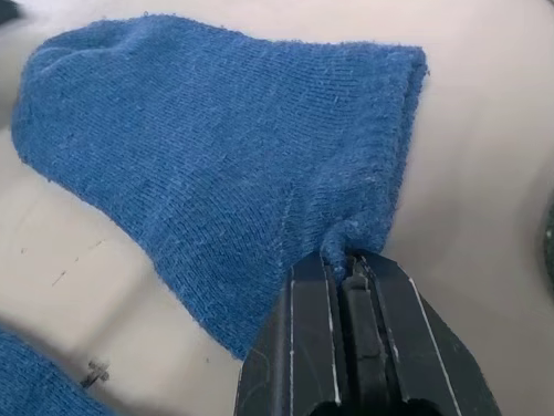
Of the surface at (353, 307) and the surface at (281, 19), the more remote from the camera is the surface at (281, 19).
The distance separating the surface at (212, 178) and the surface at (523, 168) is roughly 8 centimetres.
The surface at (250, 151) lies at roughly 12 centimetres from the camera.
